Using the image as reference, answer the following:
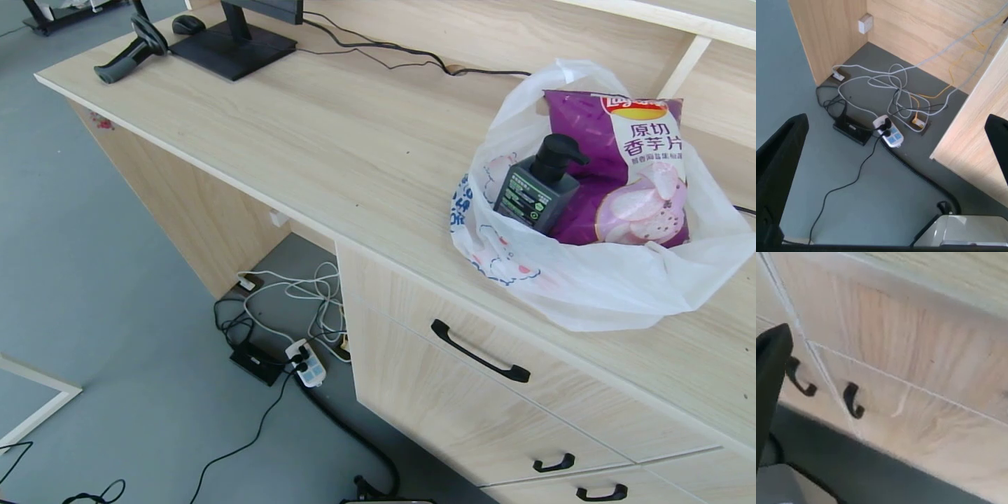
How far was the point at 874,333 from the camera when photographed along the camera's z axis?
0.747 feet

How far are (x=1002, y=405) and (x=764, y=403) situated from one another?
197mm

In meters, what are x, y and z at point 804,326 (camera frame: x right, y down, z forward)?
(-0.057, -0.038, 0.273)

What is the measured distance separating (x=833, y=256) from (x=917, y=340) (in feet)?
0.23

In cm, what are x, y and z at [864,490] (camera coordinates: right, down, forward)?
(-4.5, 29.7, 100.3)

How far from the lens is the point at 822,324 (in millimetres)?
252

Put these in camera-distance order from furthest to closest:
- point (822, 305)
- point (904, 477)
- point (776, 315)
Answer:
point (904, 477) > point (776, 315) > point (822, 305)

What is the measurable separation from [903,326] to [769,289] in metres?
0.09

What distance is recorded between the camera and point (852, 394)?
0.42 meters

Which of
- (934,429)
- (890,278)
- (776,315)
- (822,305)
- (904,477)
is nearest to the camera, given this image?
(890,278)

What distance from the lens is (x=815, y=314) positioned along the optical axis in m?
0.24

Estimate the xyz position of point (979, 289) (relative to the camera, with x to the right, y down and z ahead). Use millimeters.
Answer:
(44, -40, 157)

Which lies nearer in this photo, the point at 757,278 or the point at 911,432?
the point at 757,278

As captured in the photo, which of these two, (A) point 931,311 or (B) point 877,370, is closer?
(A) point 931,311

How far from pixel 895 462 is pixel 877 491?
3.45 inches

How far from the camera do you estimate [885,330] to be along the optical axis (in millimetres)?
215

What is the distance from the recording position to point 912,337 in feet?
0.68

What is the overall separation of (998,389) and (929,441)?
31.5cm

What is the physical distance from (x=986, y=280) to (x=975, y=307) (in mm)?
15

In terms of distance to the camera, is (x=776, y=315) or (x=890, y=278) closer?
(x=890, y=278)

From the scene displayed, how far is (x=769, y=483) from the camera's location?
0.92 m

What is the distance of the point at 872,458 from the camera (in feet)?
3.35

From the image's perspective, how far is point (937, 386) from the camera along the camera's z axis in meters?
0.28
